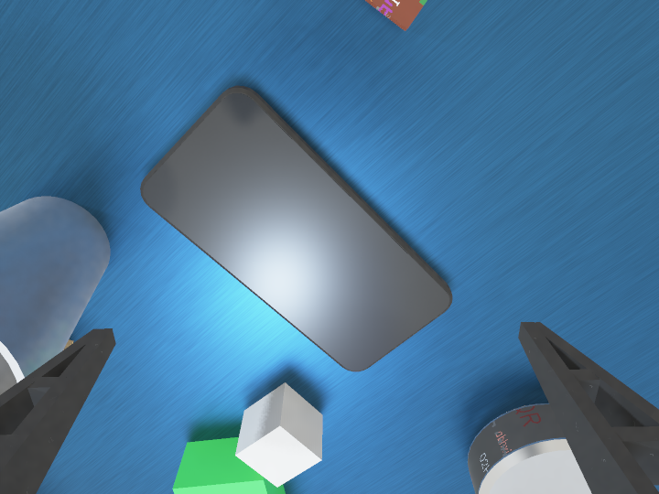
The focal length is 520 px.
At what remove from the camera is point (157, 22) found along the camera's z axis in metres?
0.217

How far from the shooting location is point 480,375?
0.301 metres

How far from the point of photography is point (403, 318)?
27.4cm

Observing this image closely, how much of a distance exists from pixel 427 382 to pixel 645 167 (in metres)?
0.160

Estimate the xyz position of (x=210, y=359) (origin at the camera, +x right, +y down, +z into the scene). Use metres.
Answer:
(-0.068, 0.064, 0.297)

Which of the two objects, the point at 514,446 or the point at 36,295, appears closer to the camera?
the point at 36,295

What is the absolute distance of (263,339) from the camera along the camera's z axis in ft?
0.953

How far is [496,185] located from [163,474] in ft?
0.901

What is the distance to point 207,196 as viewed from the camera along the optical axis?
243 millimetres

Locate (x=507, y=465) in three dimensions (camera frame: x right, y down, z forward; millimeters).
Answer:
(98, 120, 287)

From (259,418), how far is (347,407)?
0.176 feet

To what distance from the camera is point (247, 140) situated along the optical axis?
0.758ft

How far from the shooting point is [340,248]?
10.05 inches

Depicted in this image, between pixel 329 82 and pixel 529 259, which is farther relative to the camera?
pixel 529 259

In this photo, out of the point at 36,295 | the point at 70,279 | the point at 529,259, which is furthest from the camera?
the point at 529,259

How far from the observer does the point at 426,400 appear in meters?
0.310

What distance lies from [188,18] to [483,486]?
286 millimetres
